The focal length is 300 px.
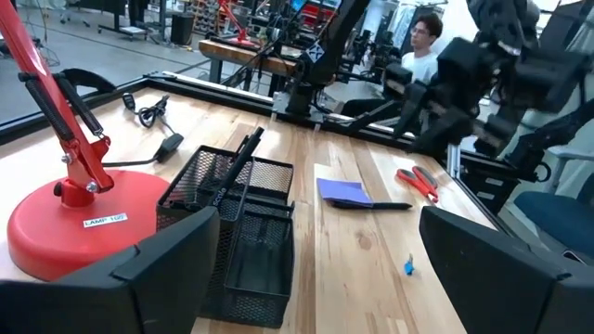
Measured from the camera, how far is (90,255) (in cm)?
23.9

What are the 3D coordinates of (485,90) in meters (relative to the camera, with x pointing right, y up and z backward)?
(0.230, 0.097, -0.367)

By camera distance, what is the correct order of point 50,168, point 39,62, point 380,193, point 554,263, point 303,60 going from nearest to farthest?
point 554,263
point 39,62
point 50,168
point 380,193
point 303,60

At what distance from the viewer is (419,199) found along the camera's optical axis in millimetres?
529

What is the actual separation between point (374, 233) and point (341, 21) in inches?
17.43

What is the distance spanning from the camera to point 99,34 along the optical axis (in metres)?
3.95

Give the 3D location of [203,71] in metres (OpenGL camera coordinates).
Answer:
(-1.101, 1.122, -3.451)

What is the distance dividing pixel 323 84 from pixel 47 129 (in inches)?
20.67

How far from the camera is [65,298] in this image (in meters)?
0.04

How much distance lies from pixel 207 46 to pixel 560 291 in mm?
1747

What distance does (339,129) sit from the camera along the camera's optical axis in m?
0.74

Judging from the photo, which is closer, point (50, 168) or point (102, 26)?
point (50, 168)

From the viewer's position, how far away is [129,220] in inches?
10.93

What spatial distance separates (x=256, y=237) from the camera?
0.33 metres

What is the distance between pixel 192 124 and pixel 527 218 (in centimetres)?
167.7

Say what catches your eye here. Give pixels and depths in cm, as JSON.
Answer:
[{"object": "black pen", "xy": [373, 206], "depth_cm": 45.9}, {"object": "table", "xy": [362, 243], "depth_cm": 37.7}]

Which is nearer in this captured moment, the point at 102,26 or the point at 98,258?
the point at 98,258

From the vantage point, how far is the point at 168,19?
4.50 metres
